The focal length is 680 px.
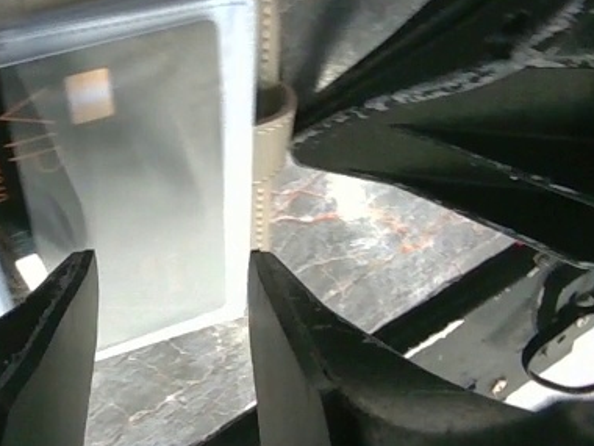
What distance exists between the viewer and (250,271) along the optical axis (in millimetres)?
138

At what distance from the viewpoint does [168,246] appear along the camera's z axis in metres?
0.165

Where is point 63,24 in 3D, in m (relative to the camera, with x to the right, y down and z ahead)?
(-0.043, -0.037, 0.118)

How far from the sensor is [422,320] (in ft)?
1.040

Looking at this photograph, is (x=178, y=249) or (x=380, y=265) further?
(x=380, y=265)

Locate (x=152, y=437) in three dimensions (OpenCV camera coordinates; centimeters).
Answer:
(-5.3, 7.8, 24.6)

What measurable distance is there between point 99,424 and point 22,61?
0.145 meters

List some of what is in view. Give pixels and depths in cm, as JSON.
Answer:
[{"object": "black cards", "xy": [46, 169], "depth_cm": 13.4}]

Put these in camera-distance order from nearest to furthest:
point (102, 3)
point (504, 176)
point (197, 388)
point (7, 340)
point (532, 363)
point (7, 340), point (102, 3), point (504, 176), point (197, 388), point (532, 363)

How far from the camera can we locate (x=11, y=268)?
0.144 metres

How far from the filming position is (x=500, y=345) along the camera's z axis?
0.371 meters

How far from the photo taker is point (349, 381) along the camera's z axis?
0.083 metres

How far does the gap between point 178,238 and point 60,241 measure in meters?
0.030

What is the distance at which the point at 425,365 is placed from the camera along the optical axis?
0.338 meters

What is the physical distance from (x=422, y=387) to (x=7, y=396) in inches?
1.84

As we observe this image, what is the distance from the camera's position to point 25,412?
0.073 metres

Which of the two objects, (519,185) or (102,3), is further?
(519,185)

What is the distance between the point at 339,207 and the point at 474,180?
0.063m
